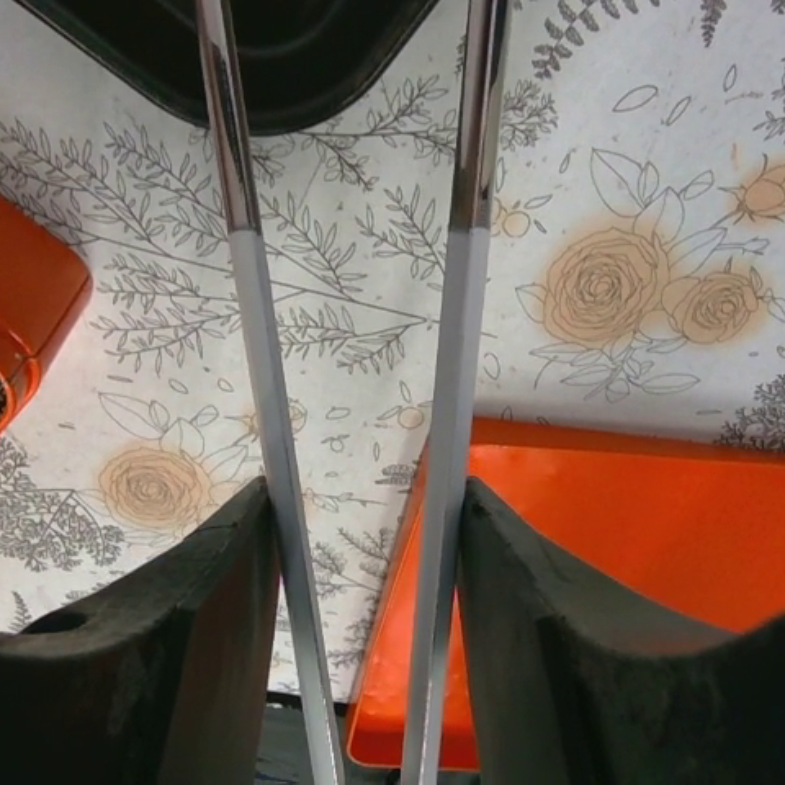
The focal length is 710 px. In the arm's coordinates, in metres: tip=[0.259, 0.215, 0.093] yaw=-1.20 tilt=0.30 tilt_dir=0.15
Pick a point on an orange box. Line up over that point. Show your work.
Orange box: pixel (743, 535)
Where the gripper would land: (350, 303)
Gap right in the image ≈ 0.161 m
Gap up in the image ≈ -0.113 m
Image right, in the arm's axes = (cos(yaw), sin(yaw)) = (cos(-1.20), sin(-1.20)) = (0.362, -0.932)
Image up, in the arm's axes = (-sin(yaw), cos(yaw)) = (0.932, 0.362)
Move = gap right × image right + gap up × image up = 0.161 × (0.362, -0.932) + (-0.113) × (0.932, 0.362) = (-0.047, -0.191) m
New position = tip + move = (0.259, 0.215) + (-0.047, -0.191) = (0.212, 0.024) m
Distance to move = √((-0.047)² + (-0.191)²) = 0.197 m
Already lined up (within 0.02 m)? 0.197 ≥ 0.02, so no
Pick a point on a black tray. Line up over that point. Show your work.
Black tray: pixel (319, 44)
Where the gripper would land: (350, 303)
Gap right in the image ≈ -0.006 m
Gap up in the image ≈ 0.074 m
Image right, in the arm's axes = (cos(yaw), sin(yaw)) = (cos(-1.20), sin(-1.20)) = (0.362, -0.932)
Image up, in the arm's axes = (-sin(yaw), cos(yaw)) = (0.932, 0.362)
Move = gap right × image right + gap up × image up = -0.006 × (0.362, -0.932) + 0.074 × (0.932, 0.362) = (0.067, 0.032) m
New position = tip + move = (0.259, 0.215) + (0.067, 0.032) = (0.326, 0.247) m
Distance to move = √(0.067² + 0.032²) = 0.074 m
Already lined up (within 0.02 m)? 0.074 ≥ 0.02, so no
